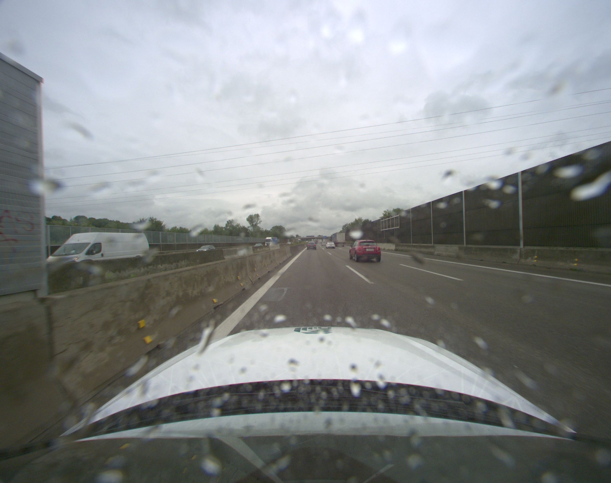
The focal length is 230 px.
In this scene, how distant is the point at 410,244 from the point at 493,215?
1255cm

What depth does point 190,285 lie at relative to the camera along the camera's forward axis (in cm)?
439

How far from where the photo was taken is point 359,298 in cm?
592

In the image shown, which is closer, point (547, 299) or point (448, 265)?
point (547, 299)

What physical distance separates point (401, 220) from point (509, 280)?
31.2 metres

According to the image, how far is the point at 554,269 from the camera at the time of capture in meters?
10.9

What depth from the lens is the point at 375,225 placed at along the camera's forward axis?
5401 centimetres

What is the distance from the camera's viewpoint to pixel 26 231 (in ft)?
13.5

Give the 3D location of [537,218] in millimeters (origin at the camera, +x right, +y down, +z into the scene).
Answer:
(14890, -1398, 14957)

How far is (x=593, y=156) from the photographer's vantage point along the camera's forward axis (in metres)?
11.9

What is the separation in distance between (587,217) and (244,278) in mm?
17841

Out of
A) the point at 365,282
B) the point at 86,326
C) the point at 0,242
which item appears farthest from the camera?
the point at 365,282

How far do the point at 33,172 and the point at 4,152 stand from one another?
43 centimetres

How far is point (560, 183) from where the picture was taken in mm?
13525

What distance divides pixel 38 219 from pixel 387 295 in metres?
7.68

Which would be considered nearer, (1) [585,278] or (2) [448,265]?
(1) [585,278]

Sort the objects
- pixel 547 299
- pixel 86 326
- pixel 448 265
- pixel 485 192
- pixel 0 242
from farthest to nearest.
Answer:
1. pixel 485 192
2. pixel 448 265
3. pixel 547 299
4. pixel 0 242
5. pixel 86 326

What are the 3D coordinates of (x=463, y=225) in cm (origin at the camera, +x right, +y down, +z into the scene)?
(1505, -138, 2237)

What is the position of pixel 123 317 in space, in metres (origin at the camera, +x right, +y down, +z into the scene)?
(-2.30, 0.95, 2.83)

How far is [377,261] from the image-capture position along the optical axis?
1590 cm

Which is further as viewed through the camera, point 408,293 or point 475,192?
point 475,192

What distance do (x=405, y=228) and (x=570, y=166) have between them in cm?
2352

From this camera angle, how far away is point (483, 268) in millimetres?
11436
